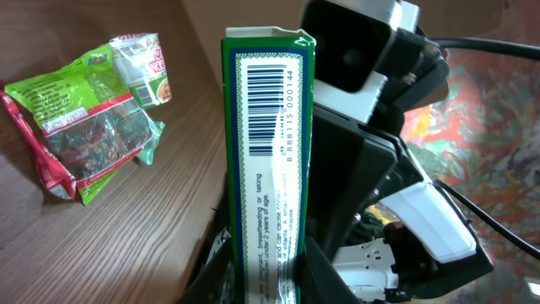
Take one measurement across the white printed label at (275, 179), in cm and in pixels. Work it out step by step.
Physical span ≈ 1.5 cm
Edges: (243, 179), (299, 179)
Apparent span = 299 - 243 = 56 px
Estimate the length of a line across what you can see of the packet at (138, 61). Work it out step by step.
Physical span ≈ 10.7 cm
Edges: (133, 35), (148, 107)
Apparent span = √((148 - 133)² + (107 - 35)²) = 74 px
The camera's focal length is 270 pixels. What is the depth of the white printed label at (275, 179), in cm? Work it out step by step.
Depth = focal length × physical span / apparent span = 270 × 1.5 / 56 = 7.2 cm
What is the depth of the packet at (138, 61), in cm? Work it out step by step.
Depth = focal length × physical span / apparent span = 270 × 10.7 / 74 = 39.0 cm
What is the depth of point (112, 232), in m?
0.372
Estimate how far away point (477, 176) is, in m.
2.684
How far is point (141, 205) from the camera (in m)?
0.434
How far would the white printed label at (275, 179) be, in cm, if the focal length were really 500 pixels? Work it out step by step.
Depth = focal length × physical span / apparent span = 500 × 1.5 / 56 = 13.4 cm
